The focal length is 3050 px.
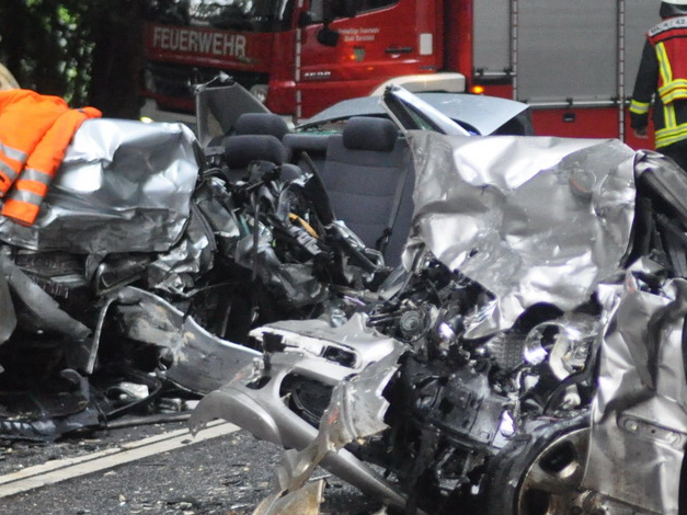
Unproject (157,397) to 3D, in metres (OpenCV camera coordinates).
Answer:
(-0.91, 0.68, 14.86)

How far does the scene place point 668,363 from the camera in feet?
29.1

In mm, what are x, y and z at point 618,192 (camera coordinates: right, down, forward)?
(862, -204, 9592)

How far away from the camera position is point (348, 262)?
15489 millimetres

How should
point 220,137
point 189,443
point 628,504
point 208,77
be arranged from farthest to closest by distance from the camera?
1. point 208,77
2. point 220,137
3. point 189,443
4. point 628,504

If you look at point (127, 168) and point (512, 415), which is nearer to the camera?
point (512, 415)

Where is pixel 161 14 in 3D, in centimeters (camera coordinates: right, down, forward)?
(-169, -225, 2831)

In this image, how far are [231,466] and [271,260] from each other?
2440mm

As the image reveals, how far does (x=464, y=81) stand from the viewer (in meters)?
27.9

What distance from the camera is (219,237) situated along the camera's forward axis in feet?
49.0

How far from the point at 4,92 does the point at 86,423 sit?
1.67m

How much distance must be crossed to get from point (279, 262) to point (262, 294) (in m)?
0.18

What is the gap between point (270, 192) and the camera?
50.1 feet

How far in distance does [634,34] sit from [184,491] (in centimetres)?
1896

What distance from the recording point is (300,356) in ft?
32.7

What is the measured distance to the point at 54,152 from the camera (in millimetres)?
13963

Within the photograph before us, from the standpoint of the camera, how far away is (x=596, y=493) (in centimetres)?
905

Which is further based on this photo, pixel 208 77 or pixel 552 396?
pixel 208 77

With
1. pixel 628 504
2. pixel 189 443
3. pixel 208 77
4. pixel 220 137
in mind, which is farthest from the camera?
pixel 208 77

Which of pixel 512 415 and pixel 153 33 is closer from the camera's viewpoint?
pixel 512 415

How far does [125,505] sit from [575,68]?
60.3 ft

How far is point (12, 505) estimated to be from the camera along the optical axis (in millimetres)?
11673

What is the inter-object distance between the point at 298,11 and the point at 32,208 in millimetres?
13076
